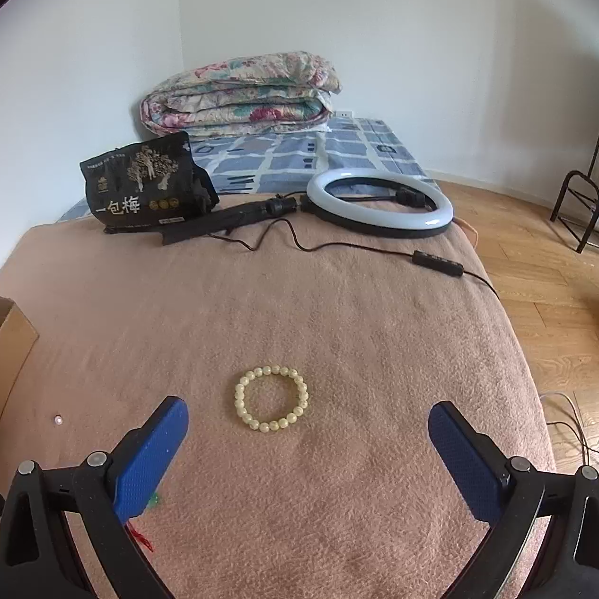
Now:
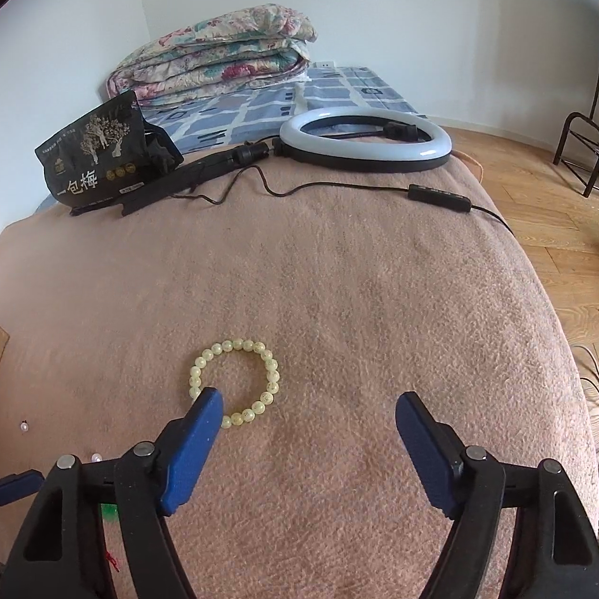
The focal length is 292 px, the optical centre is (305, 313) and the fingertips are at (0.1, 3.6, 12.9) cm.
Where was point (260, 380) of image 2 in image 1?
[293, 398]
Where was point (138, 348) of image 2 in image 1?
[186, 365]
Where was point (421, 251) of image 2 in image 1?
[419, 309]
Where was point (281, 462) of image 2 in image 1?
[307, 459]
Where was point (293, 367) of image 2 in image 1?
[318, 390]
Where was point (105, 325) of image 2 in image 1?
[151, 341]
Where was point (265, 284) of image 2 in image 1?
[296, 324]
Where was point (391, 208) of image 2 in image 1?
[397, 271]
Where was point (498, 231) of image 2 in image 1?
[484, 293]
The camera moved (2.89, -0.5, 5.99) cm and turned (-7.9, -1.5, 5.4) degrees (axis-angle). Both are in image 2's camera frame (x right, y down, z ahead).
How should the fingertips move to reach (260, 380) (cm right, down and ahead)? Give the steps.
Same point in image 1: (293, 398)
Lens distortion: small
Without the rotation = (293, 398) rotated by (7.9, 1.5, -5.4) degrees = (307, 356)
Disparity in x = 307 - 260 = 47 px
Pixels from centre = 307 - 305 = 2 px
Depth = (focal length · move right - pixels from centre · move ahead) / disparity = (292 · 2.89 - 2 · 5.99) / 47 = (843.88 - 11.98) / 47 = 831.9 / 47 = 17.7 cm
Right of the camera = (x - centre x) · depth / focal length = (260 - 305) · 17.7 / 292 = -2.7 cm
Down from the camera = (y - centre y) · depth / focal length = (380 - 313) · 17.7 / 292 = 4.1 cm
From the fingertips = (right, down, depth) - fingertips = (-2.7, 4.1, 17.7) - (0.1, 3.6, 12.9) = (-2.8, 0.5, 4.8) cm
Between the fingers? no
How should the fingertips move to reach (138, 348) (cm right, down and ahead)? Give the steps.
Same point in image 1: (186, 365)
Lens distortion: too large to triangulate
Depth ≈ 19.8 cm
Right of the camera ≈ -12.9 cm
Down from the camera ≈ 2.7 cm
From the fingertips = (right, down, depth) - fingertips = (-12.9, 2.7, 19.8) - (0.1, 3.6, 12.9) = (-13.0, -0.9, 6.9) cm
Between the fingers? no
